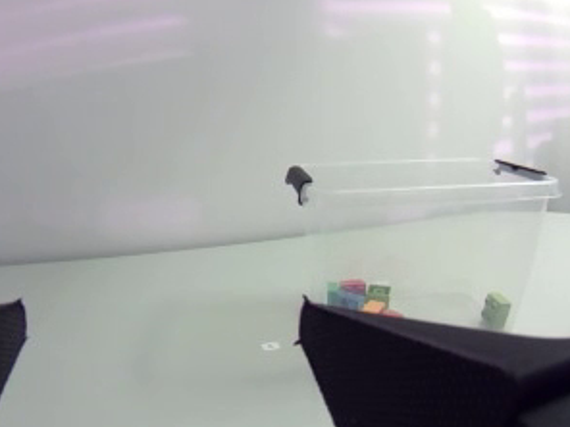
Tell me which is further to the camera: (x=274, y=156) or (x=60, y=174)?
(x=274, y=156)

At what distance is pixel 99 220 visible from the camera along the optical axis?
0.74 metres

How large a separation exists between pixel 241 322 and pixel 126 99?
0.45m

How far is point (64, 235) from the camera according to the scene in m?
0.72

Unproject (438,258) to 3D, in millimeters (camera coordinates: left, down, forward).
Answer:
(-152, 44, 410)

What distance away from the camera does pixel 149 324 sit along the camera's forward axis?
1.665 feet

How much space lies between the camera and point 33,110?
25.81 inches

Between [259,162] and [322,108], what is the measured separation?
6.59 inches

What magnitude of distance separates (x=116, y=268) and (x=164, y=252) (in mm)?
107

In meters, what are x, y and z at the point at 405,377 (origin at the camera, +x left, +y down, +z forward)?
(-0.022, 0.028, 0.071)

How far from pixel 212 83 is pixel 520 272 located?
590mm

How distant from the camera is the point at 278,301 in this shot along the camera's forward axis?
1.907ft

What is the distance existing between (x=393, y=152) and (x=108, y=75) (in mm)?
596

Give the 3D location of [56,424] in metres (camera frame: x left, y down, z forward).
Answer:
(0.186, 0.189, 0.310)

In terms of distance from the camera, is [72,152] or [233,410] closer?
[233,410]

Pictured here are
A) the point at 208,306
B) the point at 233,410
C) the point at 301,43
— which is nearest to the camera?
the point at 233,410

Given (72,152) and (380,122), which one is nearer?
(72,152)

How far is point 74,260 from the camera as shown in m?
0.72

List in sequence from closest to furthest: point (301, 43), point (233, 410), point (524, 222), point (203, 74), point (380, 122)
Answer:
point (233, 410) → point (524, 222) → point (203, 74) → point (301, 43) → point (380, 122)

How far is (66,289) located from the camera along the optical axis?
59.6 cm

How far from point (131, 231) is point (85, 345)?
1.134ft

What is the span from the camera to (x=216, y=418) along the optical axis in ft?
1.13

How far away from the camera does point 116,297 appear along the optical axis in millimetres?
578
